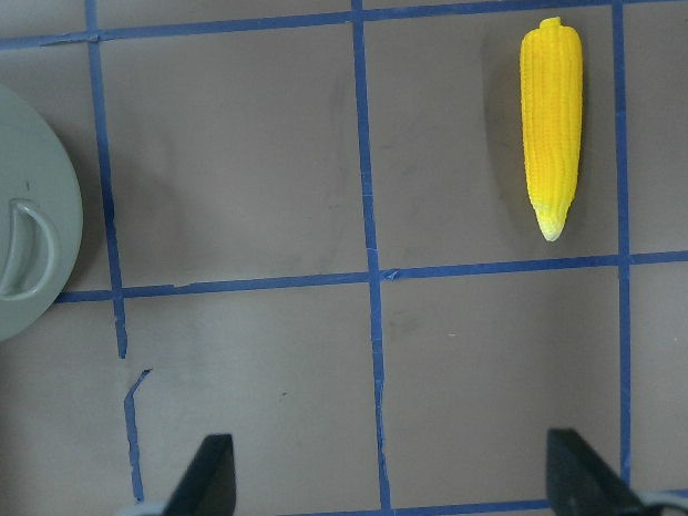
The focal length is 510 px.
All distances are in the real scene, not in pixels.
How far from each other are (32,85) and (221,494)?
47.6 centimetres

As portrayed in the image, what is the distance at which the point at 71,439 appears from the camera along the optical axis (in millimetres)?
503

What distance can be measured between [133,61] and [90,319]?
0.800 feet

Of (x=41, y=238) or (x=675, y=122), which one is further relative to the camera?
(x=675, y=122)

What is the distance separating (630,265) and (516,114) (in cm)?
17.8

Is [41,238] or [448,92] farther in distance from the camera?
[448,92]

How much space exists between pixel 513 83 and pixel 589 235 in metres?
0.157

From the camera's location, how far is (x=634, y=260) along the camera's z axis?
48.0 centimetres

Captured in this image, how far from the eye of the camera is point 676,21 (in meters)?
0.459

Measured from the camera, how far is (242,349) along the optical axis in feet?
1.616

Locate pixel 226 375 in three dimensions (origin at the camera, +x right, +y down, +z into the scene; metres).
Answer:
(-0.113, 0.113, 0.495)

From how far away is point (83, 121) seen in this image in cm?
47.4

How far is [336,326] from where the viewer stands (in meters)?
0.489

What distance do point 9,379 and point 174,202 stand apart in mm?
238

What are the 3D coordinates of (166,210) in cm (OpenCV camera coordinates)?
(-16.5, -4.4, 48.1)

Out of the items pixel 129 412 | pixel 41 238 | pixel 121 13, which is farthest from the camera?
pixel 129 412

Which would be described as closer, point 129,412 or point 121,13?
point 121,13

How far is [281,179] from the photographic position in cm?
47.7

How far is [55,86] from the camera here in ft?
1.546

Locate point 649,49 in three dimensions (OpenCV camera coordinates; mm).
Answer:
(277, -189, 461)

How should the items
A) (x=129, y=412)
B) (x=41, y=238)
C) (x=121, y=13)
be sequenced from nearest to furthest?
(x=41, y=238), (x=121, y=13), (x=129, y=412)

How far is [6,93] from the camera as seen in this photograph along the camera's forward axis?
16.59 inches

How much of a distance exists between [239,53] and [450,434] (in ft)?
1.341
